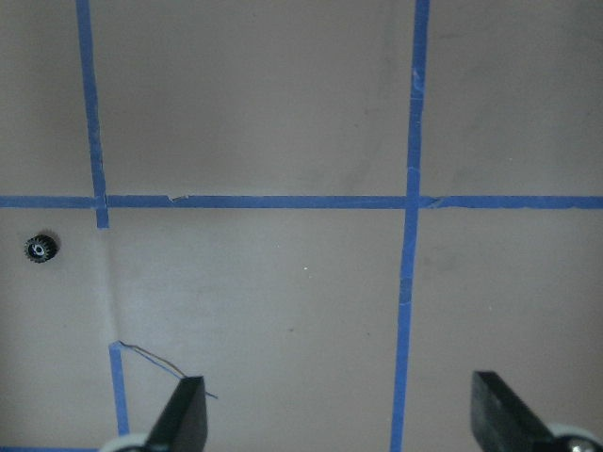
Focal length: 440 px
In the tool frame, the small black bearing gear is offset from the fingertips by 0.23m to the left, 0.02m up and 0.20m forward.
